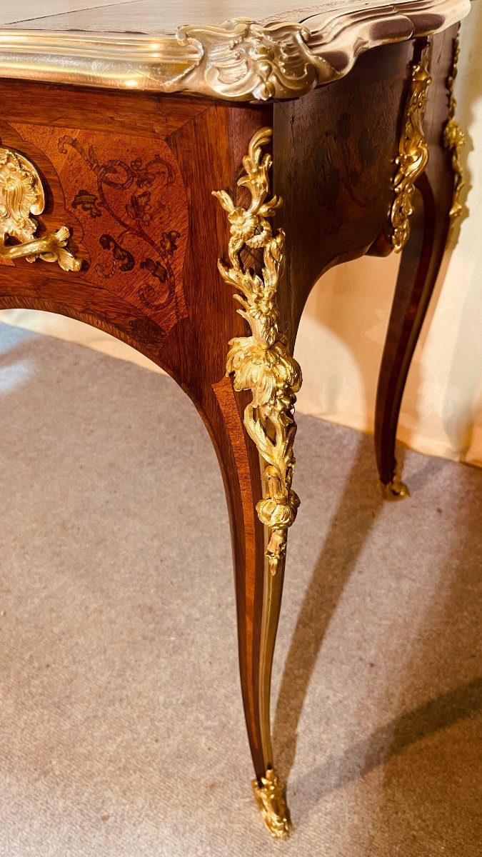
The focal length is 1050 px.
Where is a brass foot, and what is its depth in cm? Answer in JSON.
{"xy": [273, 804], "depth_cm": 113.2}
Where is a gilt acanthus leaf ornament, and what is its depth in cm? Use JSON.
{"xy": [265, 343], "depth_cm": 81.1}
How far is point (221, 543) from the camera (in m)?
1.526
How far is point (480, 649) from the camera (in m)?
1.349
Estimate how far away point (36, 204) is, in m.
0.870
